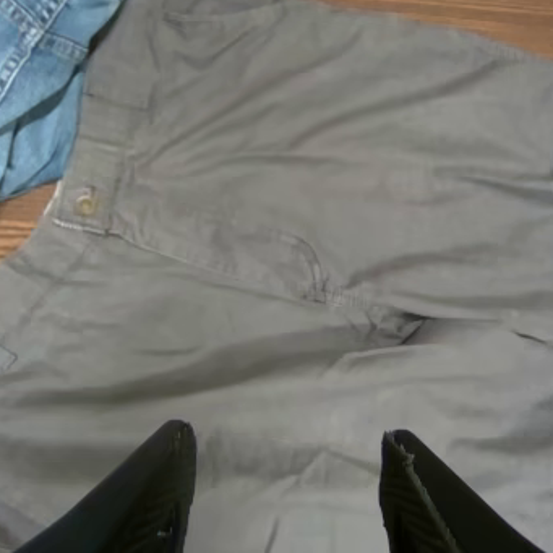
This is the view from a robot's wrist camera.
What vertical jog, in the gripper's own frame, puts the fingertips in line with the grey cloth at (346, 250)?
10.4 cm down

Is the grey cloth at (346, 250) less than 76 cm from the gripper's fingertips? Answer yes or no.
yes

